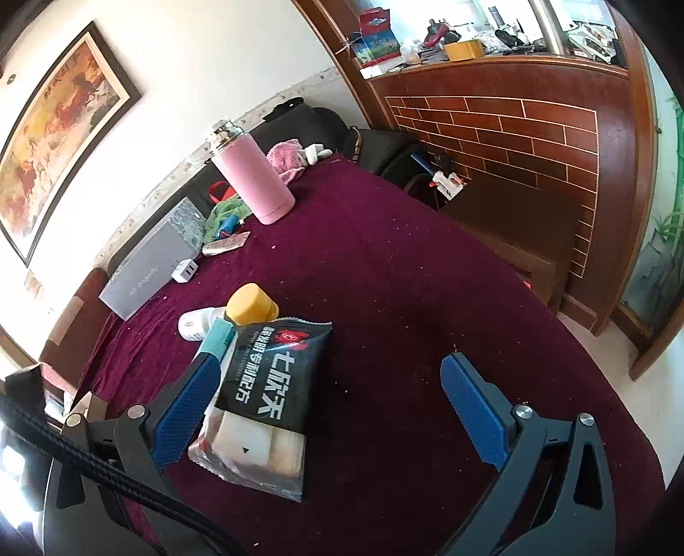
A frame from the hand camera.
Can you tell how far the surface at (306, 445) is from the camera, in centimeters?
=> about 14.1 centimeters
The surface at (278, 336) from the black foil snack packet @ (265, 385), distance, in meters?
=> about 0.037 meters
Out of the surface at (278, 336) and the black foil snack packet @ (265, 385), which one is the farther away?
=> the surface at (278, 336)
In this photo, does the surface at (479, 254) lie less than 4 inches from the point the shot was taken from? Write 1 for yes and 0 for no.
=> 0
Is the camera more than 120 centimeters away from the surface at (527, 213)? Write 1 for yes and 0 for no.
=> 0
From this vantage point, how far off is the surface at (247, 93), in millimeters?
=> about 1272 millimeters
